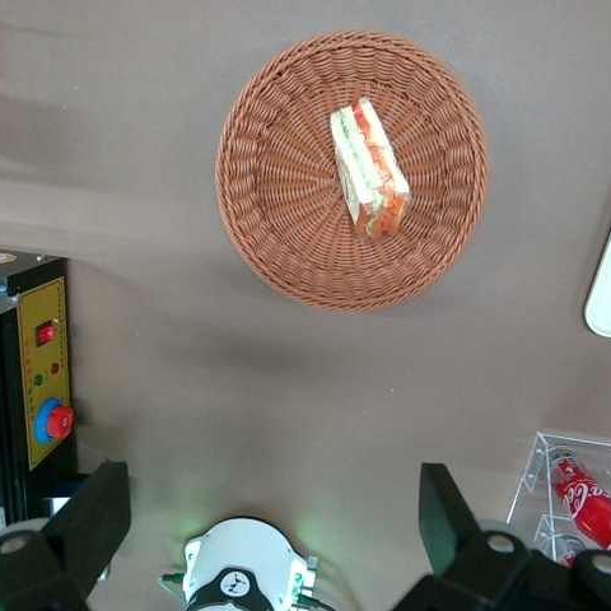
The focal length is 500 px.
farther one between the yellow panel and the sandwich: the yellow panel
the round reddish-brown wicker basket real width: 29.1 cm
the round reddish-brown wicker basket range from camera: 57.5 cm
